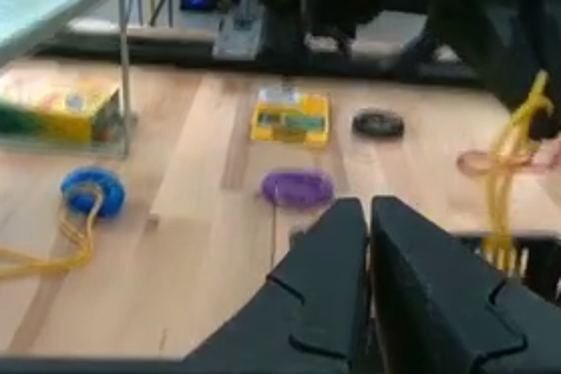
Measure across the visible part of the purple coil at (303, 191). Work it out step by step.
Actual size ≈ 5.5 cm
Edge pixels: (262, 191), (332, 191)
Size in pixels = 332 − 262 = 70 px
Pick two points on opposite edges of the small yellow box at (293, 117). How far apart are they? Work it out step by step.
Actual size ≈ 7.4 cm
Edge pixels: (254, 112), (328, 122)
Size in pixels = √((328 − 254)² + (122 − 112)²) = 75 px
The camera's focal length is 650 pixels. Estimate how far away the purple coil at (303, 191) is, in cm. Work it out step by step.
Depth = focal length × actual size ÷ size in pixels = 650 × 5.5 ÷ 70 = 51.1 cm
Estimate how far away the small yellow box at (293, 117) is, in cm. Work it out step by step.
Depth = focal length × actual size ÷ size in pixels = 650 × 7.4 ÷ 75 = 64.1 cm
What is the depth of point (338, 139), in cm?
61.3
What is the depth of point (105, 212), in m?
0.453
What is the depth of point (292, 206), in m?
0.487
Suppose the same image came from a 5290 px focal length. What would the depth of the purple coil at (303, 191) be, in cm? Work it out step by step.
Depth = focal length × actual size ÷ size in pixels = 5290 × 5.5 ÷ 70 = 415.6 cm
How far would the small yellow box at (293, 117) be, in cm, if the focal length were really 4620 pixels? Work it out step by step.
Depth = focal length × actual size ÷ size in pixels = 4620 × 7.4 ÷ 75 = 455.8 cm
